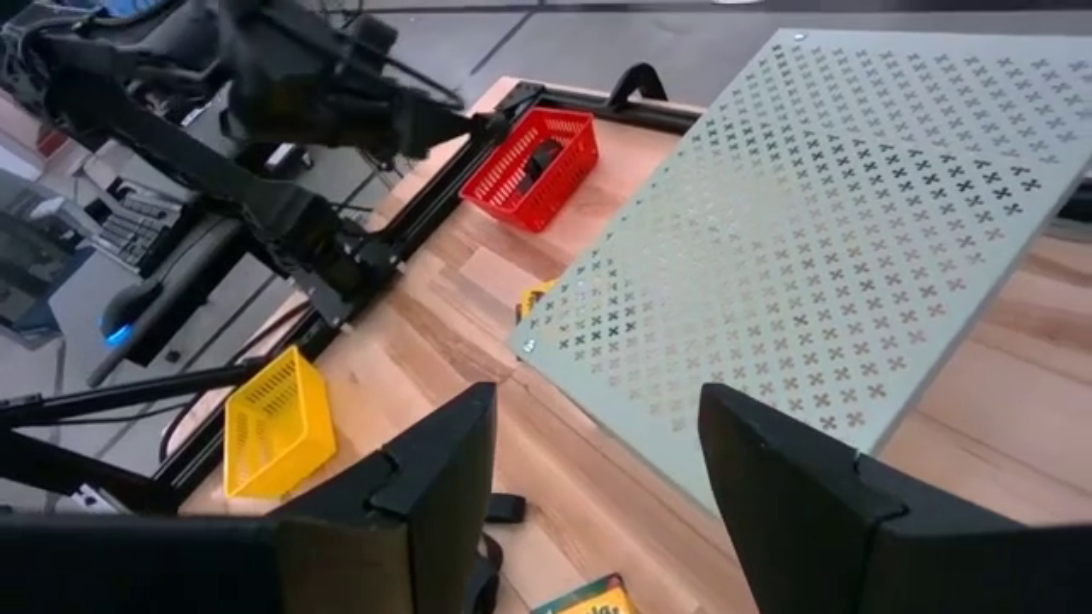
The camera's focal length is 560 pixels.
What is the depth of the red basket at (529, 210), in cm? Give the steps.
True size ≈ 15.9 cm
Opposite edges: (495, 217), (584, 113)
Size in pixels = √((584 - 495)² + (217 - 113)²) = 137 px
Distance = focal length × true size / size in pixels = 560 × 15.9 / 137 = 65.0 cm
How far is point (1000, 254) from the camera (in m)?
0.251
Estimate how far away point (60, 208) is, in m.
2.912
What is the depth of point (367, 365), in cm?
66.8
